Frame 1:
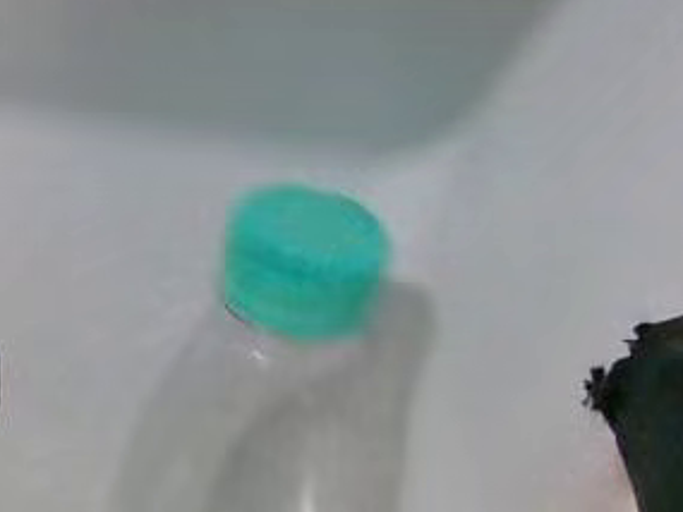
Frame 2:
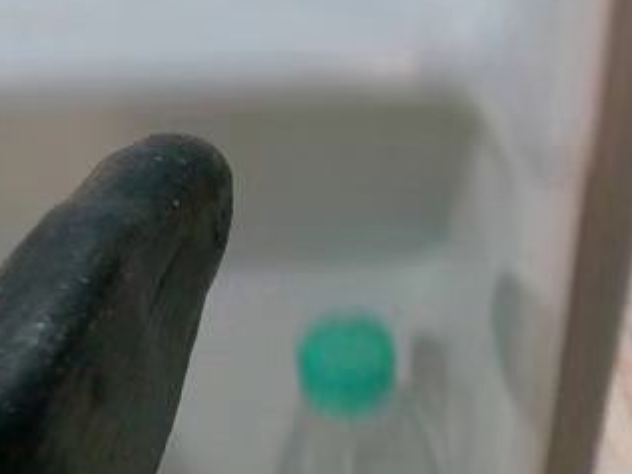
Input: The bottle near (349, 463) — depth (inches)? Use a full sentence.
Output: Measured from the camera, the bottle near (349, 463) is 11.5 inches away.
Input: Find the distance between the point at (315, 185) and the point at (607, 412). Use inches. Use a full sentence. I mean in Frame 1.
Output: Measured in 3D, the distance from the point at (315, 185) to the point at (607, 412) is 3.6 inches.
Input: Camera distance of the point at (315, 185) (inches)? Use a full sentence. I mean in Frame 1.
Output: Looking through the camera, the point at (315, 185) is about 7.2 inches away.
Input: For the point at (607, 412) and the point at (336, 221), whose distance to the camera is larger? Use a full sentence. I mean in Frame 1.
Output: Measured from the camera, the farther of the point at (607, 412) and the point at (336, 221) is the point at (336, 221).
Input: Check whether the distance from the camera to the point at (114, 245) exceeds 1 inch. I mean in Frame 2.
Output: Yes
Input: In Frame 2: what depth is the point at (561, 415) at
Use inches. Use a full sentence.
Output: The distance between the lens and the point at (561, 415) is 7.8 inches.
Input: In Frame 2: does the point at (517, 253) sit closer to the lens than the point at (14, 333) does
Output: No
